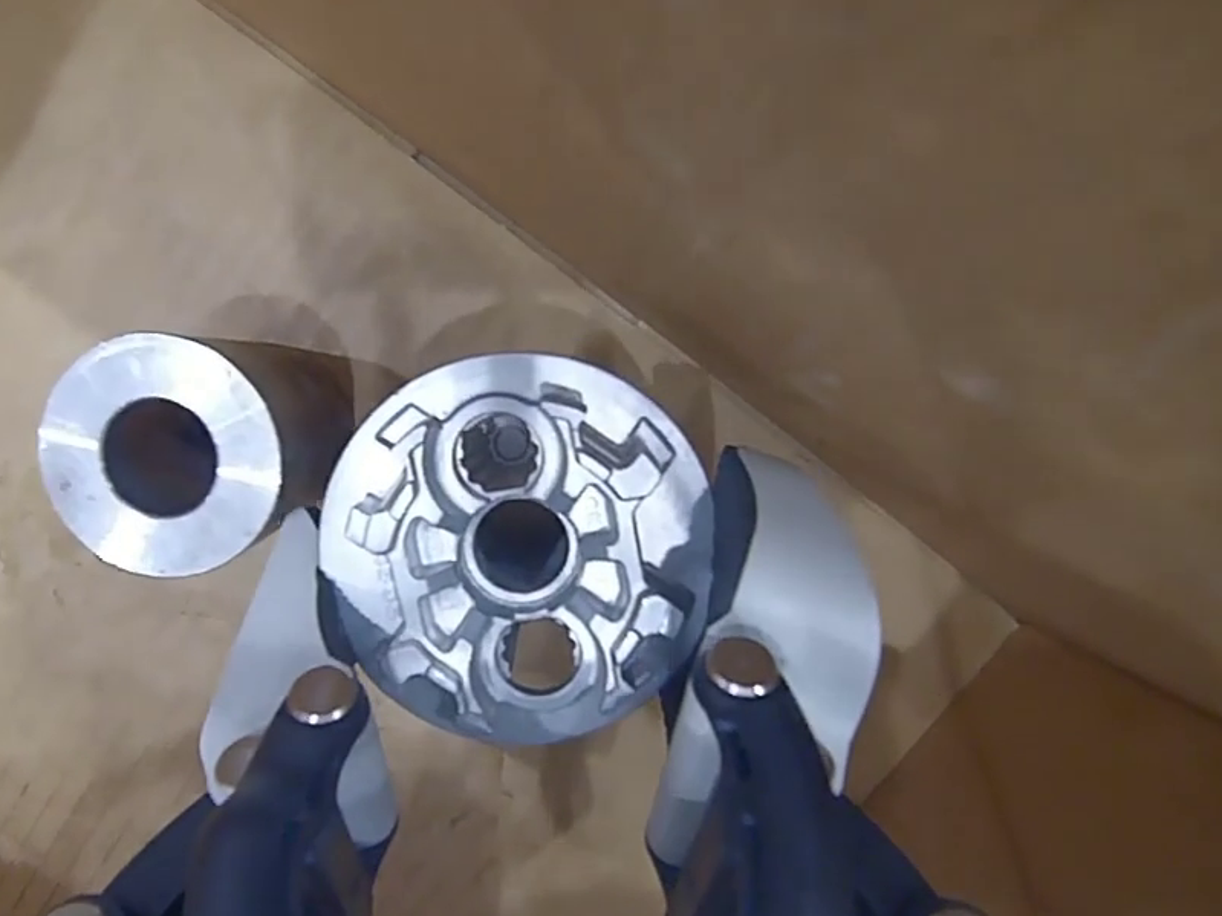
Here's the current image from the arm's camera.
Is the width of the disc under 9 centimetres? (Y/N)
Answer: Y
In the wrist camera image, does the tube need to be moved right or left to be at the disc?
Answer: right
